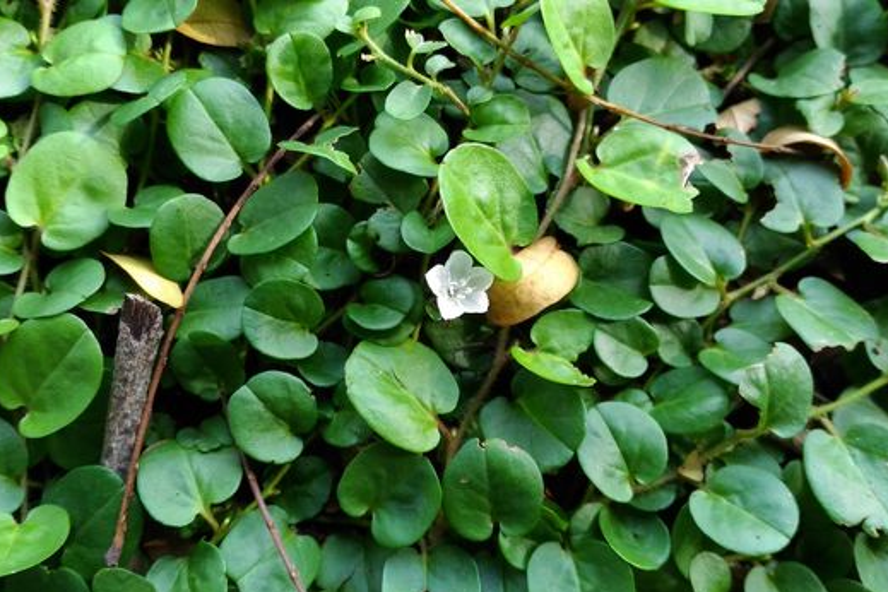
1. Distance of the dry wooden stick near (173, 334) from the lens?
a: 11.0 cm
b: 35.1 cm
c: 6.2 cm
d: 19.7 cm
d: 19.7 cm
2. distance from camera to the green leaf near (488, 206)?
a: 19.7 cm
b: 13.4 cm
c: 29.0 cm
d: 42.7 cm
a: 19.7 cm
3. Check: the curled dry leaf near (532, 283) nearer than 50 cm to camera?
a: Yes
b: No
a: Yes
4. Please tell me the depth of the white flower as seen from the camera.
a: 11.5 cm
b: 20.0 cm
b: 20.0 cm
